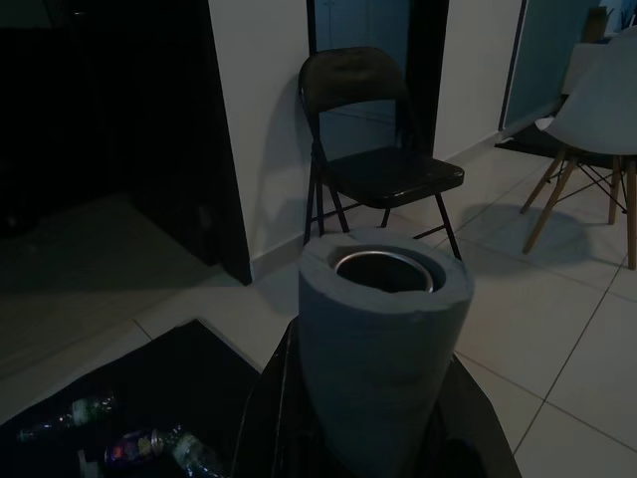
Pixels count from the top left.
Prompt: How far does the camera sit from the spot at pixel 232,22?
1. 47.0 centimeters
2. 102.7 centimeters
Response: 2

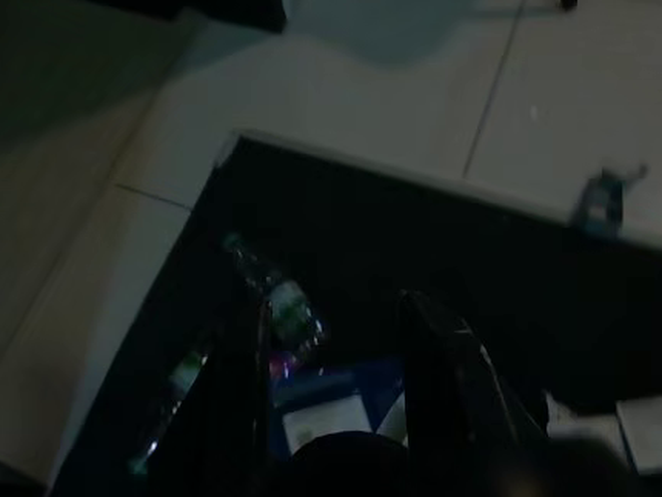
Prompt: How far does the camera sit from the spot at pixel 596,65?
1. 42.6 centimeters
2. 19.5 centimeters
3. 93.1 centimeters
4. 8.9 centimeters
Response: 3

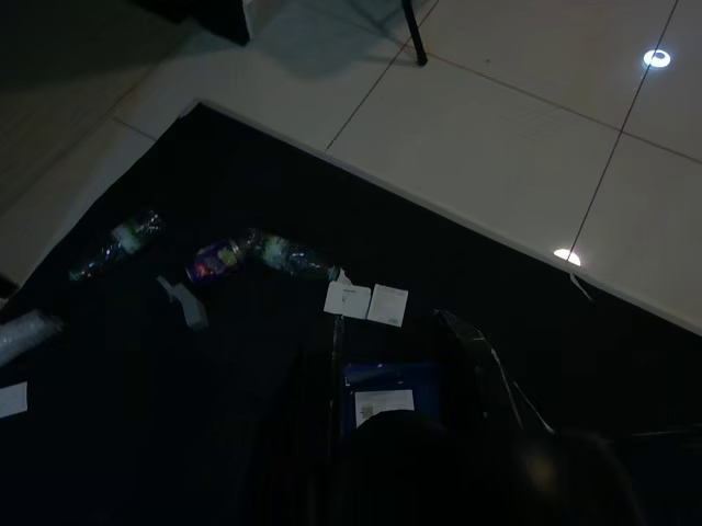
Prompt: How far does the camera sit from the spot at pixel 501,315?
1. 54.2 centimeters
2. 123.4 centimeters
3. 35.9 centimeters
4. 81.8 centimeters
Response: 4

